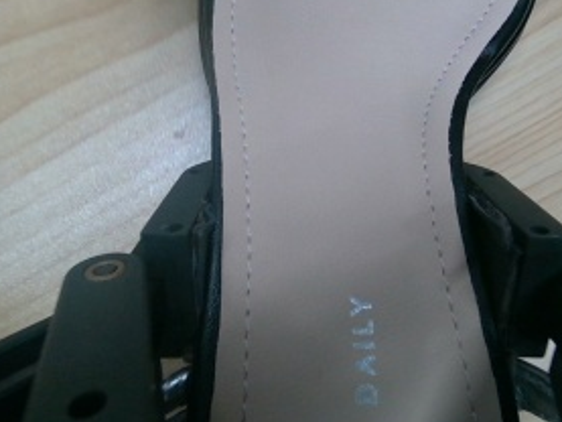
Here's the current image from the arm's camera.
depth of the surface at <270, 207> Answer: about 8.6 cm
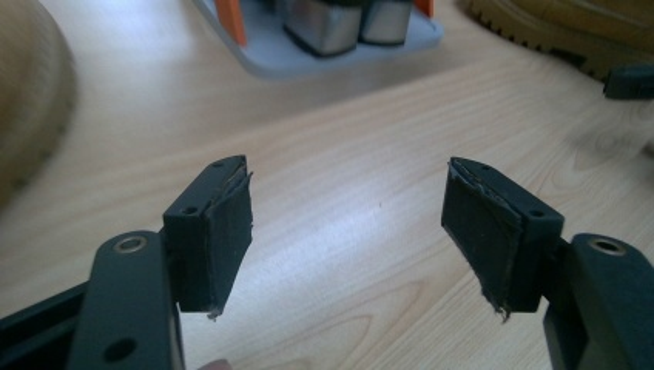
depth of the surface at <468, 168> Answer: about 9.8 cm
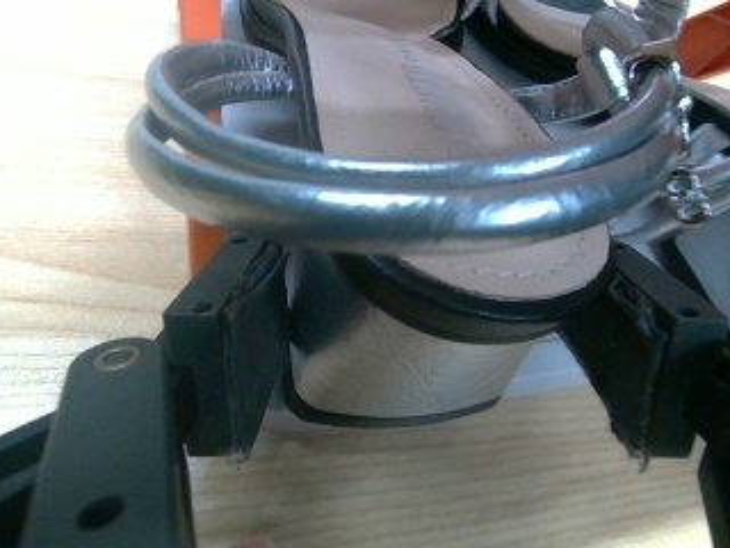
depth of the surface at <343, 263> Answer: about 7.2 cm
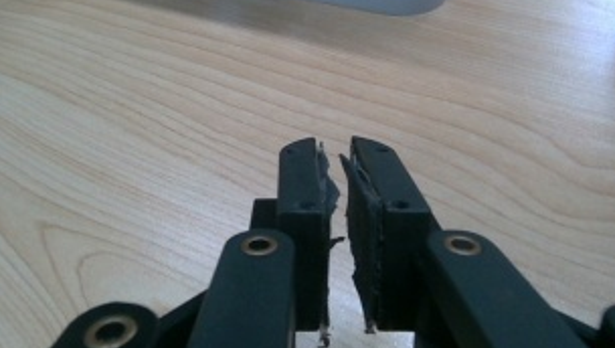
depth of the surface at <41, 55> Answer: about 26.4 cm
